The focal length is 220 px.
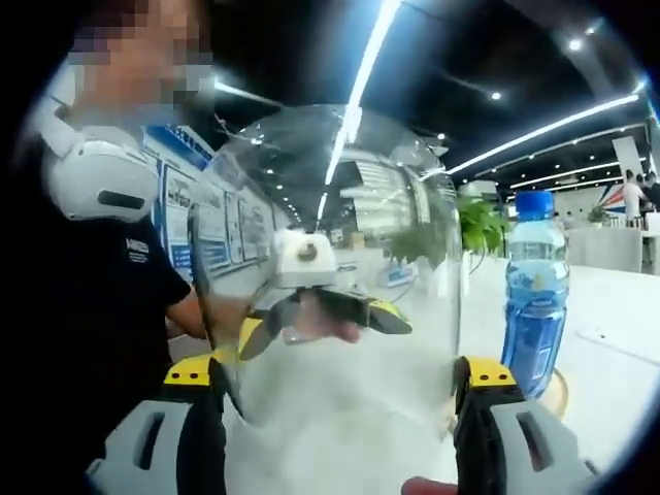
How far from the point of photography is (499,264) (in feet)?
2.955

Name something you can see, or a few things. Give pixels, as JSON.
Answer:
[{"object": "black shirt", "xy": [93, 309]}, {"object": "bottle", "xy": [536, 299]}]

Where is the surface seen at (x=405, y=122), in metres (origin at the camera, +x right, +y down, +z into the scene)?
(1.053, -2.078, 2.863)

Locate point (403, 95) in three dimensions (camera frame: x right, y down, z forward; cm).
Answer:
(86.2, -211.3, 224.1)

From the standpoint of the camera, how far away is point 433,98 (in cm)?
220.7

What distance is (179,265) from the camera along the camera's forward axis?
166.1 cm

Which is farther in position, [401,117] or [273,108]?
[401,117]

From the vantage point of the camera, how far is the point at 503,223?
1.548ft

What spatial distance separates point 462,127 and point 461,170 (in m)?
1.603

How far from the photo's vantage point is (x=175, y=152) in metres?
1.608

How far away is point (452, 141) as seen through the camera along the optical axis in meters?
3.208

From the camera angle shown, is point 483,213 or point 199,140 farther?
point 199,140

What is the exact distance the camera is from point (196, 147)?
6.649 feet

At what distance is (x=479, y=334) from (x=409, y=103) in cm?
314.8

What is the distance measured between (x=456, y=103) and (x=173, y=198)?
367.3 centimetres

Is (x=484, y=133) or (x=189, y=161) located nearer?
(x=189, y=161)

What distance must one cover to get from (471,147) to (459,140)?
0.382 meters

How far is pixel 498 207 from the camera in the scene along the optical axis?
10.412 feet
